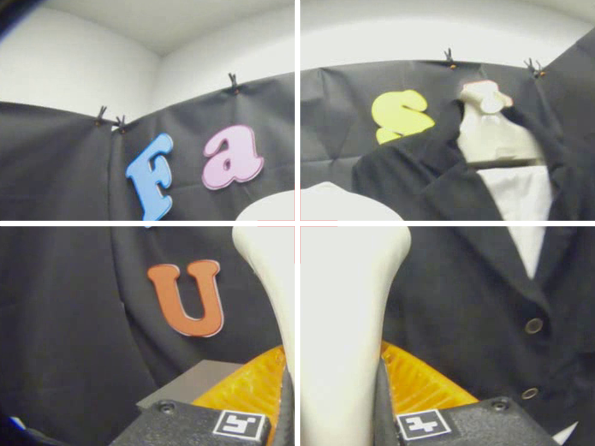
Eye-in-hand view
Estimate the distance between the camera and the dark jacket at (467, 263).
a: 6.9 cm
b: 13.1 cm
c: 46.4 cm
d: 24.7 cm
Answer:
d
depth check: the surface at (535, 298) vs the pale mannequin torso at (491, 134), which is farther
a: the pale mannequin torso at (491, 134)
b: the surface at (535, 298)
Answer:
a
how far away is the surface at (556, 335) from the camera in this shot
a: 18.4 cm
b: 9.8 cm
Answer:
a
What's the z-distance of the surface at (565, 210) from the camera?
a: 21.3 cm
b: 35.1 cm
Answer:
a
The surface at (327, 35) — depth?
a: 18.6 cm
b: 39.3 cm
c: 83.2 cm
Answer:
c
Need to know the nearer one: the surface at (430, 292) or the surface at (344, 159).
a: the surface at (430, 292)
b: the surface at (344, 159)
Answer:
a
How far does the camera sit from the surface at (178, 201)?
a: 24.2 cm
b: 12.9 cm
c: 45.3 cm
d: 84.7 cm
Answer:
d
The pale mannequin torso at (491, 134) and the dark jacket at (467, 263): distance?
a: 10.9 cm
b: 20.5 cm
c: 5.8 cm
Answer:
b
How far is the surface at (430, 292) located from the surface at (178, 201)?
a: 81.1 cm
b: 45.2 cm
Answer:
a
